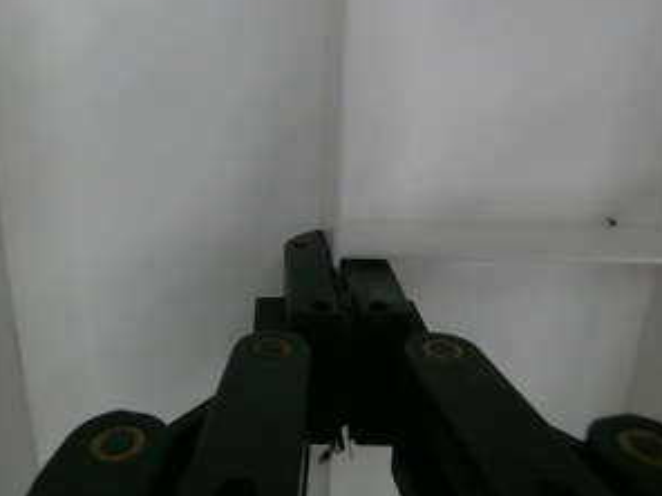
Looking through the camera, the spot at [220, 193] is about 119 mm away.
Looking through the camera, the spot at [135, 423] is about 57 mm away.
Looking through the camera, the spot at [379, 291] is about 84 mm away.
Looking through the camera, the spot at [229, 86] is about 112 mm away.
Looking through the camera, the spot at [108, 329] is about 128 mm away.
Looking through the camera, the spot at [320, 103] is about 114 mm away.
